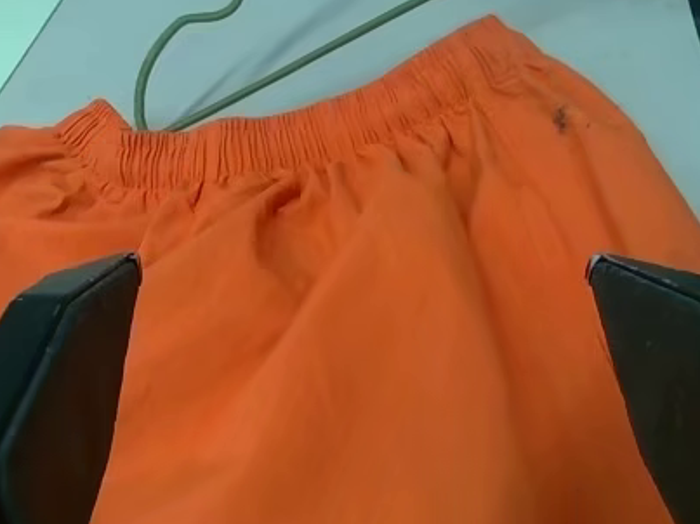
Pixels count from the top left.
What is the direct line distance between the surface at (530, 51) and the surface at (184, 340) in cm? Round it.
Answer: Roughly 17 centimeters.
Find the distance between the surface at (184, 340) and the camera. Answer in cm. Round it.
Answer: It's about 23 centimeters away.
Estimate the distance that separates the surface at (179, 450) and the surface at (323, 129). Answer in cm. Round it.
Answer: Approximately 15 centimeters.
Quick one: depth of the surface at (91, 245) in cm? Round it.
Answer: Estimated at 28 centimeters.
